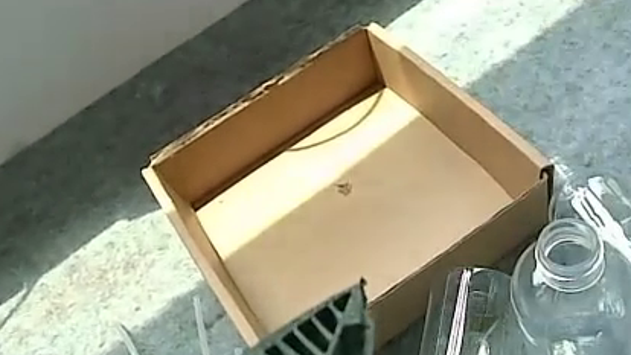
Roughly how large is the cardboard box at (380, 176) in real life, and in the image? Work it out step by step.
Real size: about 15.4 cm
Edges: (210, 286), (485, 109)
Size in pixels = sqrt((485 - 210)^2 + (286 - 109)^2) = 327 px
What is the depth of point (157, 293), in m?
0.36
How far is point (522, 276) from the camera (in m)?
0.32
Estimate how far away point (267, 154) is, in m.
0.41
